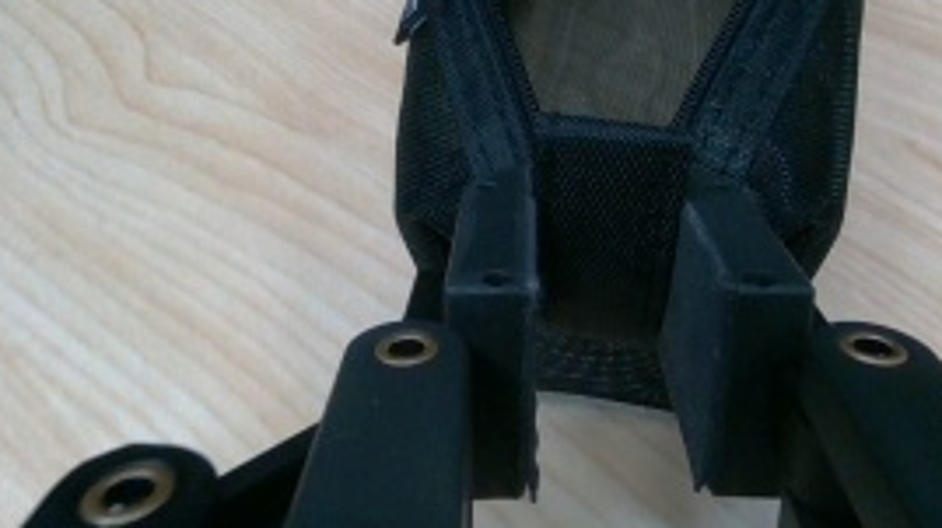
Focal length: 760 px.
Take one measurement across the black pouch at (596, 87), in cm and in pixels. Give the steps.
Actual span: about 6.4 cm
Edge pixels: (409, 81), (854, 96)
Span in pixels = sqrt((854 - 409)^2 + (96 - 81)^2) = 445 px
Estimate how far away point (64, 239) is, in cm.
19.2
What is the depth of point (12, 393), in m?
0.164
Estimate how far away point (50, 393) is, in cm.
16.4
